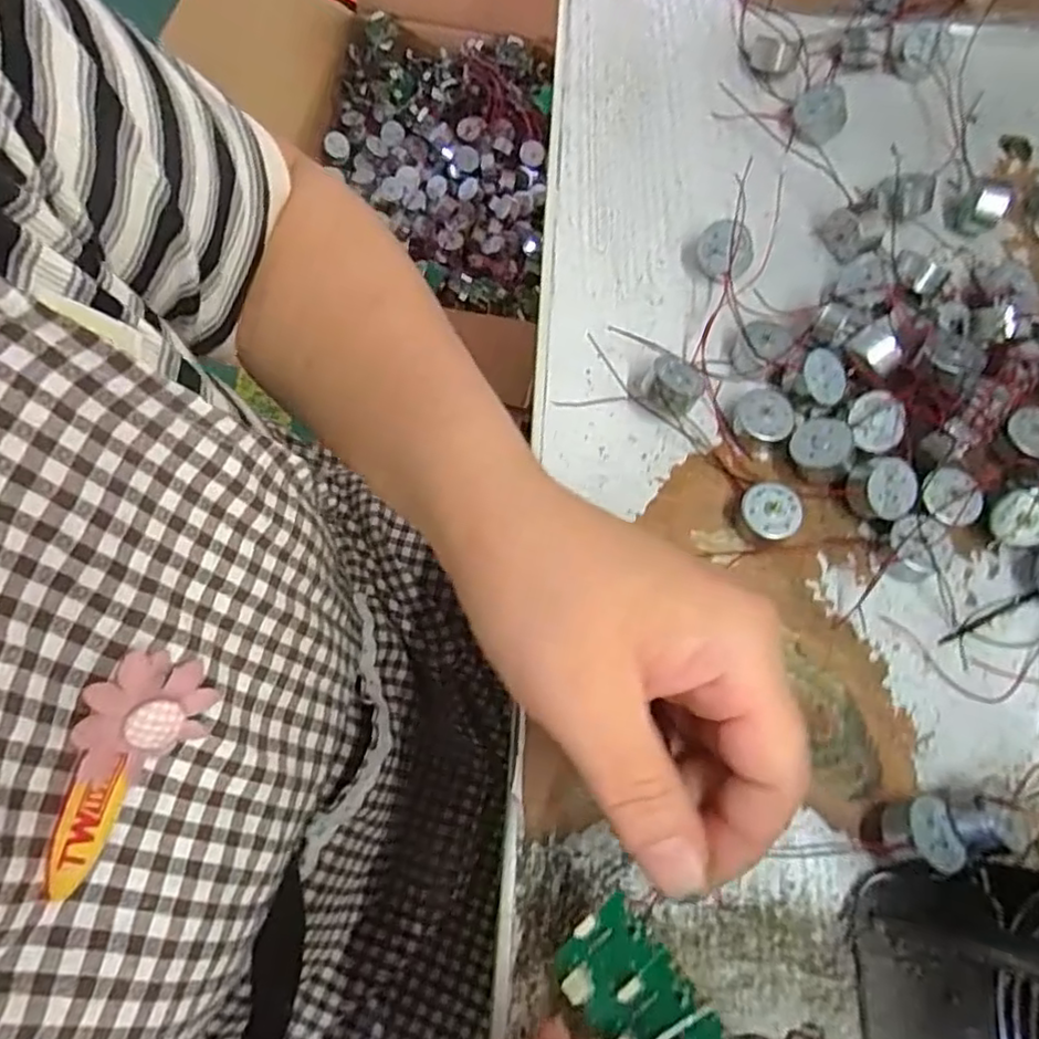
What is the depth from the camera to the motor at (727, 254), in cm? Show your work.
Edge pixels: (724, 218), (723, 282)
True size parallel to the image plane ~ 2.9 cm
Size in pixels = sqrt((724 - 723)**2 + (282 - 218)**2) = 64 px
Focal length ~ 700 px
Distance = focal length * true size / size in pixels = 700 * 2.9 / 64 = 31.7 cm
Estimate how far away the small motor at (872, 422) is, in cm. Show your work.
Edge pixels: (877, 389), (877, 455)
True size parallel to the image plane ~ 2.6 cm
Size in pixels = 455 - 389 = 66 px
Distance = focal length * true size / size in pixels = 700 * 2.6 / 66 = 27.6 cm
